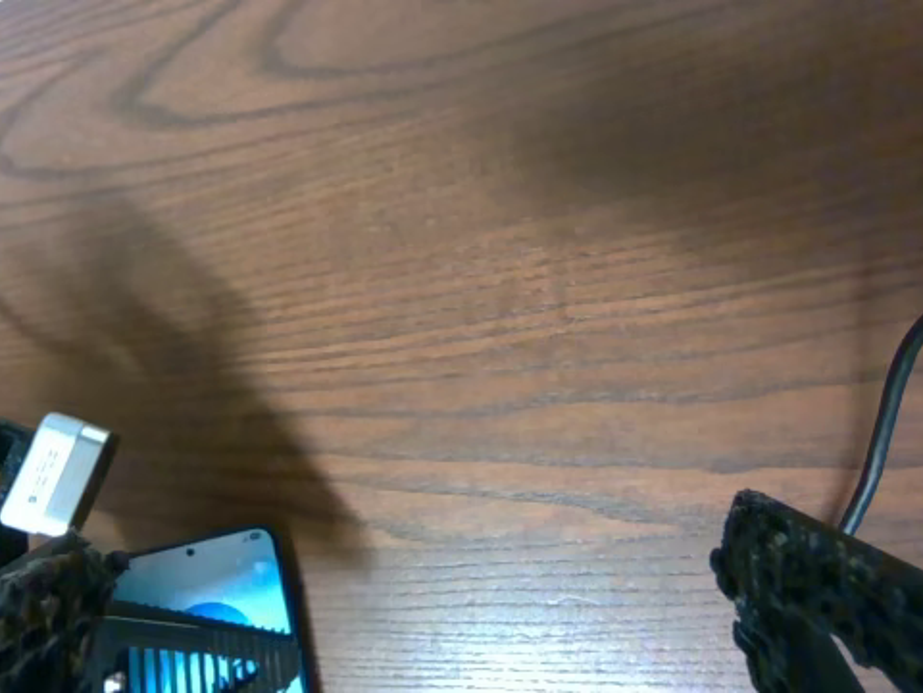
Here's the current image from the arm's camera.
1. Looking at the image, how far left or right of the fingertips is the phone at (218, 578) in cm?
left 7.7 cm
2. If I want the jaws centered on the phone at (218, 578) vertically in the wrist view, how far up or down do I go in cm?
down 14.5 cm
